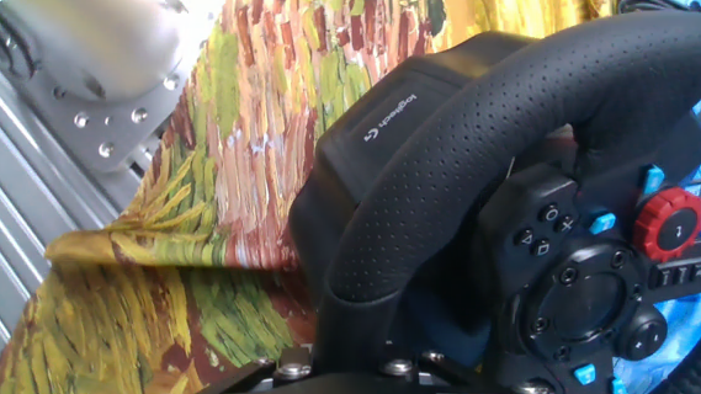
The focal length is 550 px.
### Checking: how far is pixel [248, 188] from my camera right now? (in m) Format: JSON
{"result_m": 0.514}

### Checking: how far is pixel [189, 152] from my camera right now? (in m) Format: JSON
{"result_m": 0.539}

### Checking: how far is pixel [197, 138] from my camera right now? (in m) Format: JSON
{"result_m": 0.539}

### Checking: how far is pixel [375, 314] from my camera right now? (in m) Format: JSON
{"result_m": 0.204}

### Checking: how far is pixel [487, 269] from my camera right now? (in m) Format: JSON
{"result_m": 0.249}

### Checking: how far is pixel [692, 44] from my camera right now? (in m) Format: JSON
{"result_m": 0.202}

